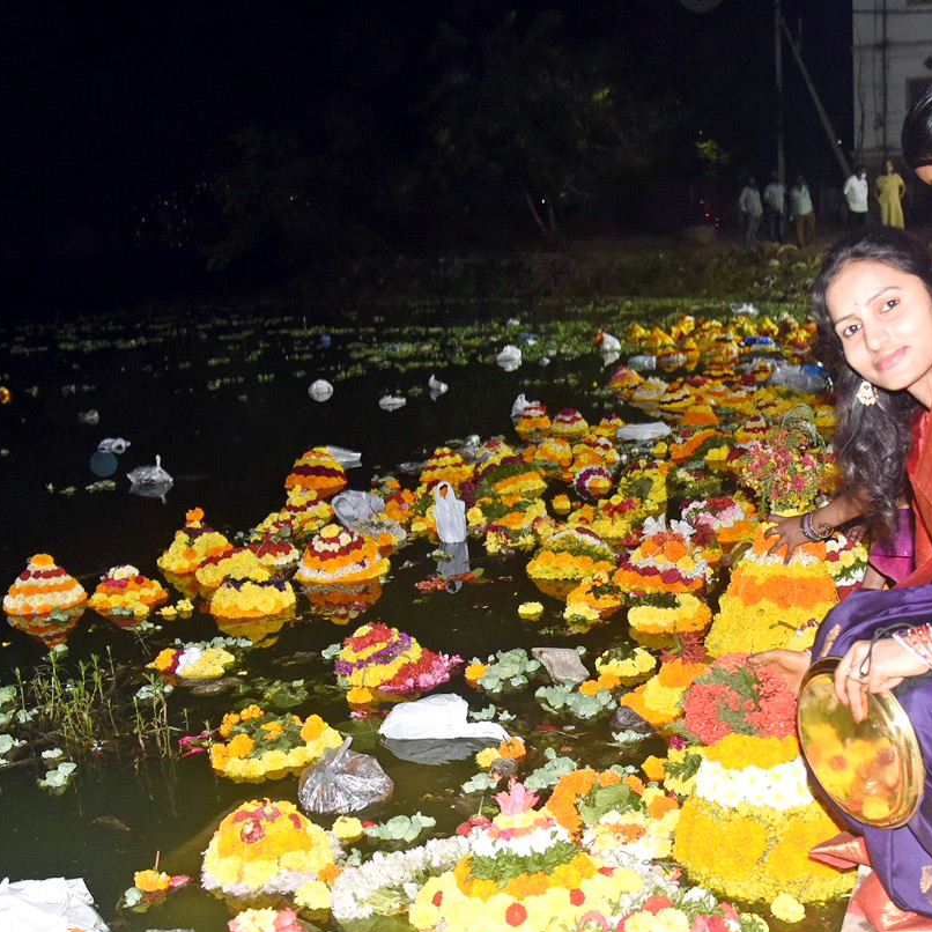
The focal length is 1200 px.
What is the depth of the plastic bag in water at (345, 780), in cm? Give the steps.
Edges: (306, 811), (375, 759)
True size ≈ 29.1 cm
Apparent size = √((375 - 306)² + (811 - 759)²) = 86 px
Distance = focal length × true size / apparent size = 1200 × 29.1 / 86 = 406.0 cm
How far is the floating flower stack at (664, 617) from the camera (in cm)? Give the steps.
Edges: (627, 616), (711, 612)
True size ≈ 37.0 cm
Apparent size = √((711 - 627)² + (616 - 612)²) = 84 px
Distance = focal length × true size / apparent size = 1200 × 37.0 / 84 = 528.6 cm
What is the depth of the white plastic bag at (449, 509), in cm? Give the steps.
Edges: (444, 480), (450, 544)
True size ≈ 35.6 cm
Apparent size = √((450 - 444)² + (544 - 480)²) = 64 px
Distance = focal length × true size / apparent size = 1200 × 35.6 / 64 = 667.5 cm
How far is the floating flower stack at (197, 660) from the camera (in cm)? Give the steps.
Edges: (150, 663), (234, 663)
True size ≈ 36.1 cm
Apparent size = 234 - 150 = 84 px
Distance = focal length × true size / apparent size = 1200 × 36.1 / 84 = 515.7 cm
